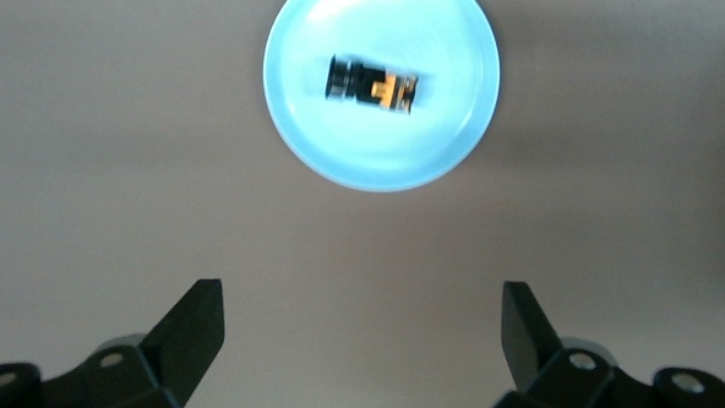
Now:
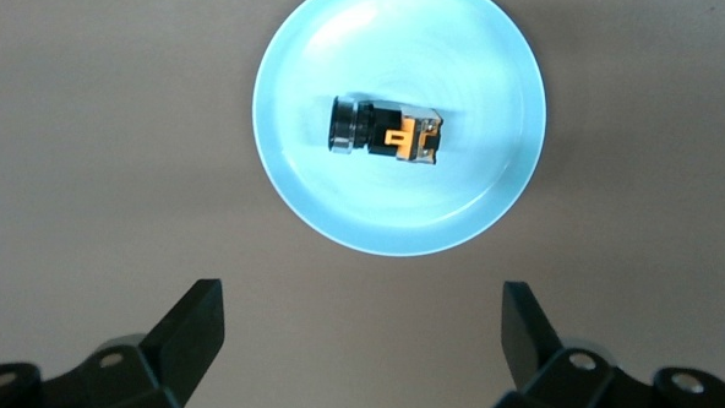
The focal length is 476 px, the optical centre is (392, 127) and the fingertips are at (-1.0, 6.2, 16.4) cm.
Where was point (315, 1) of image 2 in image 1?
out of view
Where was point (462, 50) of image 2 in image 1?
[437, 26]
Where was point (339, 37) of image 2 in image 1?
[339, 8]
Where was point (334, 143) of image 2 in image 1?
[330, 93]
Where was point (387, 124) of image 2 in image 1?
[374, 79]
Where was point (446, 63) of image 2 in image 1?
[424, 35]
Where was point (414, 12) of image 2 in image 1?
out of view
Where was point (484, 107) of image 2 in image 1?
[451, 73]
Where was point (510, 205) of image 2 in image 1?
[468, 153]
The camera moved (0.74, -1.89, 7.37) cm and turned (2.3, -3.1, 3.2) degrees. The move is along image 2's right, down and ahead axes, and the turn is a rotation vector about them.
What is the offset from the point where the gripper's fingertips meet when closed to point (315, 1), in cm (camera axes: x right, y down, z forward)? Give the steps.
Match in image 1: out of view, so can't triangulate
Depth by eye ≈ 29.0 cm
Right of the camera = (x − centre x) × depth ÷ focal length = (315 − 392) × 29.0 ÷ 476 = -4.7 cm
Down from the camera = (y − centre y) × depth ÷ focal length = (1 − 127) × 29.0 ÷ 476 = -7.7 cm
Offset = (right, down, depth) − fingertips = (-4.7, -7.7, 29.0) − (-1.0, 6.2, 16.4) = (-3.7, -13.9, 12.6) cm
Between the fingers? no
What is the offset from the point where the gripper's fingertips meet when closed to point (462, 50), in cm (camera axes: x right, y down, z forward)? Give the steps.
Match in image 1: (437, 26)
Lens distortion: small
Corrected for the turn = (437, 26) rotated by (-2.3, 3.1, -3.2) degrees = (457, 42)
Disparity in y = 42 − 50 = -8 px, too small to triangulate
Depth by eye ≈ 29.9 cm
Right of the camera = (x − centre x) × depth ÷ focal length = (462 − 392) × 29.9 ÷ 476 = 4.4 cm
Down from the camera = (y − centre y) × depth ÷ focal length = (50 − 127) × 29.9 ÷ 476 = -4.8 cm
Offset = (right, down, depth) − fingertips = (4.4, -4.8, 29.9) − (-1.0, 6.2, 16.4) = (5.4, -11.0, 13.5) cm
Between the fingers? no
